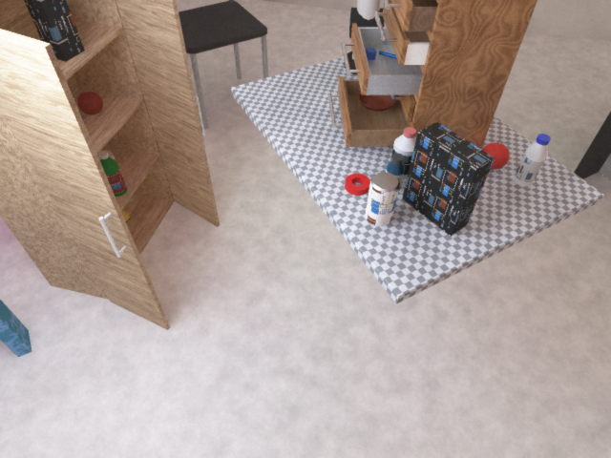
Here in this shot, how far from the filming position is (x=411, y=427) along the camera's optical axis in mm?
1448

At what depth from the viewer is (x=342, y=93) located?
133.9cm

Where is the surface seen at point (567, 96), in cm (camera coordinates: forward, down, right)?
(273.1, -79.5, 157.6)

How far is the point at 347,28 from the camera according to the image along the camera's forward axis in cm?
330.1

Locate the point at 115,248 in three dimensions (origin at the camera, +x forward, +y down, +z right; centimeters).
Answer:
(127.9, 5.5, -53.4)

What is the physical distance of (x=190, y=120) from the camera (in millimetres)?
1605

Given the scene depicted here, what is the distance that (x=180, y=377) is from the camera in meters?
1.55

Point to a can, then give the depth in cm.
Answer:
(382, 198), 102.7 cm

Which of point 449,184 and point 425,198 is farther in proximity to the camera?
point 425,198

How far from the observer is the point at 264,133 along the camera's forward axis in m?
1.36

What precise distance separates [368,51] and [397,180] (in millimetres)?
441

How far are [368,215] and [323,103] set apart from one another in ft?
1.70

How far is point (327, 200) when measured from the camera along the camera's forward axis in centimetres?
115.6

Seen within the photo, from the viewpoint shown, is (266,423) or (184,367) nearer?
(266,423)

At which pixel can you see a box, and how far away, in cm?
(446, 177), 100.1 cm

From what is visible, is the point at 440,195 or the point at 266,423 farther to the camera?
the point at 266,423

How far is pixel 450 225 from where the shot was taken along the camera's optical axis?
106.3 centimetres

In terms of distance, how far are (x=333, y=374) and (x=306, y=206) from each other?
81.1cm

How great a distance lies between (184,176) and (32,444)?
3.496 ft
